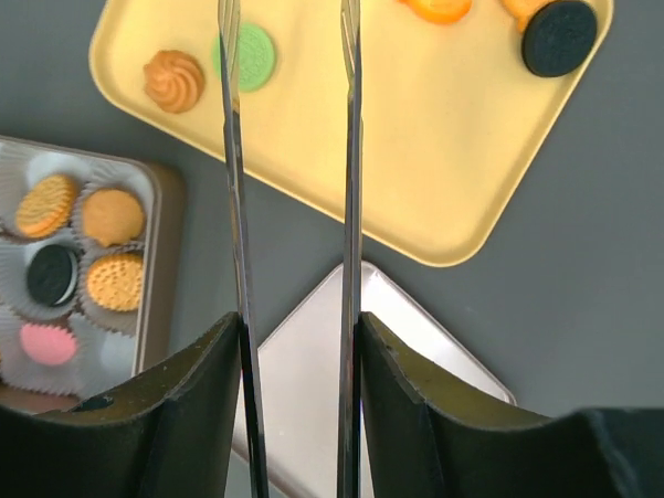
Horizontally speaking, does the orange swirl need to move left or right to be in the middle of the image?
Right.

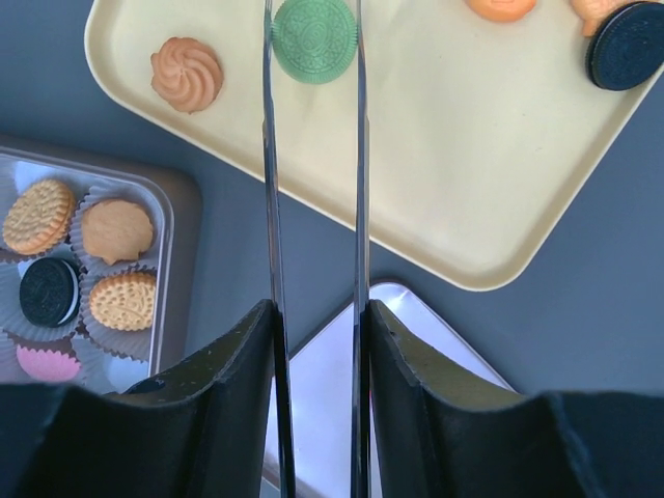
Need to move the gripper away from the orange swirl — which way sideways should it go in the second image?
Right.

